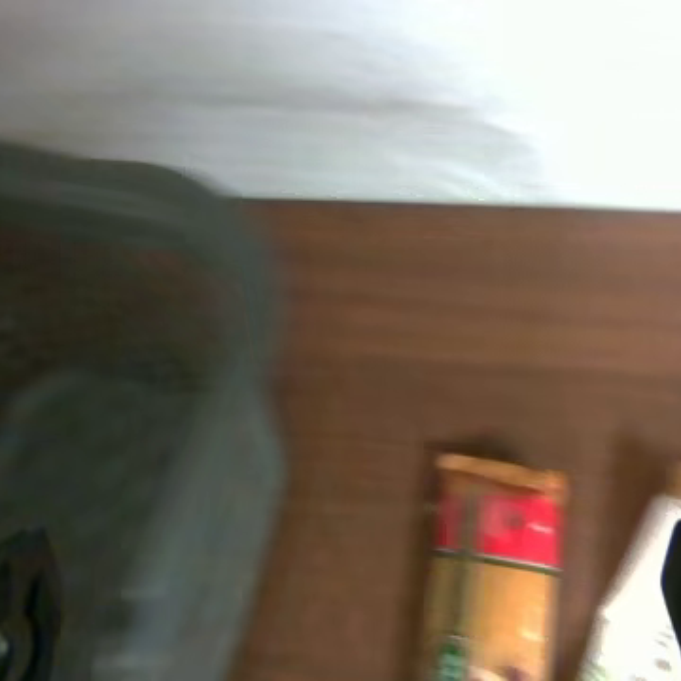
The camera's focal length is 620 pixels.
how far do the fingers have to go forward to get to the grey basket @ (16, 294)
Report lengths in cm. About 28.4 centimeters
How far do I shift left or right to line up with the grey basket, in cm? 21.8 centimeters left
